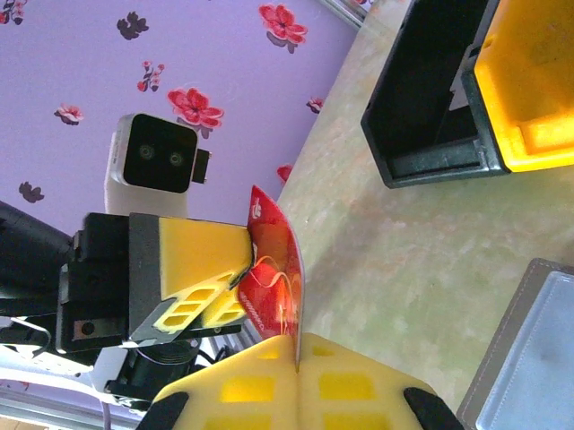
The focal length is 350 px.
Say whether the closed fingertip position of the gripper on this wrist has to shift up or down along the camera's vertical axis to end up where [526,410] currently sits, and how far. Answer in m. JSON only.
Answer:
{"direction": "down", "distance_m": 0.058}

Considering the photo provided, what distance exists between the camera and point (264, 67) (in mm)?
765

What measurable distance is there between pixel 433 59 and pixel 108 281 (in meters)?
0.336

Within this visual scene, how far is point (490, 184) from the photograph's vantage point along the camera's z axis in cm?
25.8

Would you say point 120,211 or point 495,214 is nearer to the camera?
point 120,211

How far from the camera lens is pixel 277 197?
0.790 metres

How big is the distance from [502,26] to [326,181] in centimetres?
34.2

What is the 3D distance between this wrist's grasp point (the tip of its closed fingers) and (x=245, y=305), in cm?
6.1

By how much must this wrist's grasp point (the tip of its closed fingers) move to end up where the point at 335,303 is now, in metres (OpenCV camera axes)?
(0.047, 0.055, 0.272)

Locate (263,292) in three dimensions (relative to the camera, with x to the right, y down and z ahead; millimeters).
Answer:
(-10, 31, 139)

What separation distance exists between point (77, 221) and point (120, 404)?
0.415 metres

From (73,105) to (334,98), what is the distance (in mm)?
493

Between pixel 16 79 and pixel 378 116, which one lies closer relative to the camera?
pixel 378 116

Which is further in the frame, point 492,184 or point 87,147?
point 87,147

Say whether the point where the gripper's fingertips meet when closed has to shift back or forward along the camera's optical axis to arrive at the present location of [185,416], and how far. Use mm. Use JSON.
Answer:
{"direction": "back", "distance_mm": 36}

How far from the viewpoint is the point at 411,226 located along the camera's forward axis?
0.316 metres

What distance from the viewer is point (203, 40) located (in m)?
0.720

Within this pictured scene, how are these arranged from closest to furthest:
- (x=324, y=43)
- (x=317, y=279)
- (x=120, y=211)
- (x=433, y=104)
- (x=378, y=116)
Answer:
1. (x=120, y=211)
2. (x=378, y=116)
3. (x=433, y=104)
4. (x=317, y=279)
5. (x=324, y=43)

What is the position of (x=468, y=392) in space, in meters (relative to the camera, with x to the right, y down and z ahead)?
(0.102, 0.101, 0.197)

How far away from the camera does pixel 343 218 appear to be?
432 millimetres

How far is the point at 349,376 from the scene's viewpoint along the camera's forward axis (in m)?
0.071

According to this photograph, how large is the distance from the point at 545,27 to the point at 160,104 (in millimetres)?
652

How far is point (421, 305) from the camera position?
0.866 ft

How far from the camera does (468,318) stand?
0.741 feet

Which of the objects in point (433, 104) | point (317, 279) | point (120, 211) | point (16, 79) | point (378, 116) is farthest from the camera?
point (16, 79)

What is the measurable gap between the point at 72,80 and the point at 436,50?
636mm

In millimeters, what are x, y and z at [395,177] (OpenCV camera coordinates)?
(95, -34, 312)
